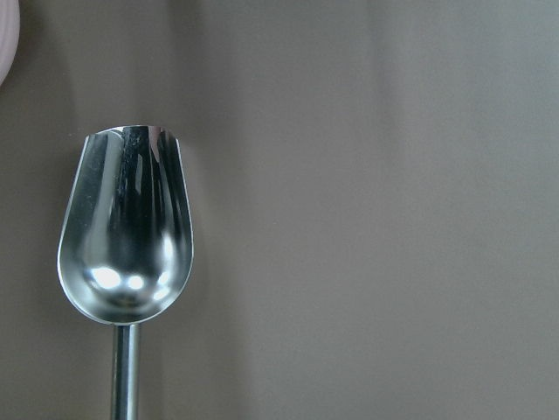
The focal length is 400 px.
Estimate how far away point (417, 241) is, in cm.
33.6
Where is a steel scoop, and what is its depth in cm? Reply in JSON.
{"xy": [125, 249], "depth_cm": 29.7}
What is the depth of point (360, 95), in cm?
32.7
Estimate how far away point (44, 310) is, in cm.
33.9
